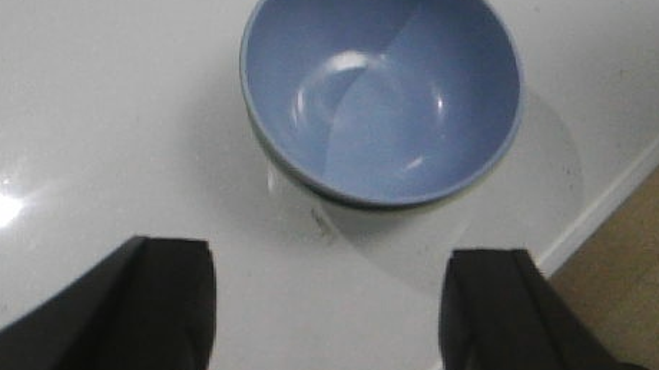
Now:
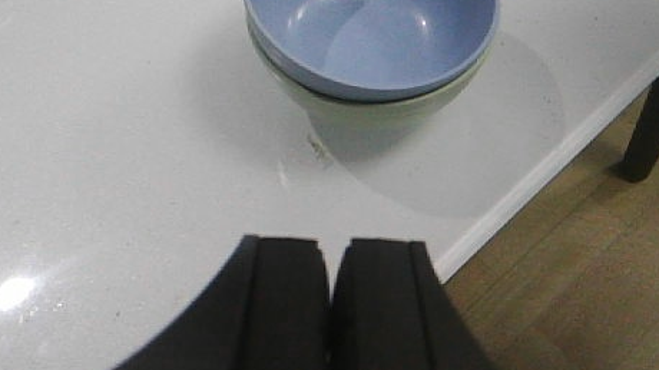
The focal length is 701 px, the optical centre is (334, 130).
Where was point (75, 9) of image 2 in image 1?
[55, 52]
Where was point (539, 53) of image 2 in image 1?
[557, 112]
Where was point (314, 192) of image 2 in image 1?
[320, 278]
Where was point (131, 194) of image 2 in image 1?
hidden
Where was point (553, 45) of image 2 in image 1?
[572, 102]
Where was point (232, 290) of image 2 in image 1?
on the gripper
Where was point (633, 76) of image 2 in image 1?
[656, 141]
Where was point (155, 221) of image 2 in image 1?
hidden
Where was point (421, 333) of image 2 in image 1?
on the gripper
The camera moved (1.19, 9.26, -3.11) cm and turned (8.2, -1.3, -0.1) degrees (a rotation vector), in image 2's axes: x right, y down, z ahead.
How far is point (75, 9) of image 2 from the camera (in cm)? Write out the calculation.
Match in image 1: (55, 52)
Lens distortion: small
Without the rotation = (55, 52) rotated by (-8.2, 1.3, 0.1) degrees = (75, 152)
Disparity in y = 152 - 9 = 143 px
Pixels from centre = 152 - 130 = 22 px
Depth = (focal length * move down - pixels from centre * move ahead) / disparity = (701 * 9.26 - 22 * (-3.11)) / 143 = (6491.26 - (-68.42)) / 143 = 6559.68 / 143 = 45.9 cm
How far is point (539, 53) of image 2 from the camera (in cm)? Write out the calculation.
Match in image 1: (557, 112)
Lens distortion: small
Without the rotation = (557, 112) rotated by (-8.2, 1.3, 0.1) degrees = (576, 213)
Disparity in y = 213 - 53 = 160 px
Pixels from centre = 213 - 130 = 83 px
Depth = (focal length * move down - pixels from centre * move ahead) / disparity = (701 * 9.26 - 83 * (-3.11)) / 160 = (6491.26 - (-258.13)) / 160 = 6749.39 / 160 = 42.2 cm
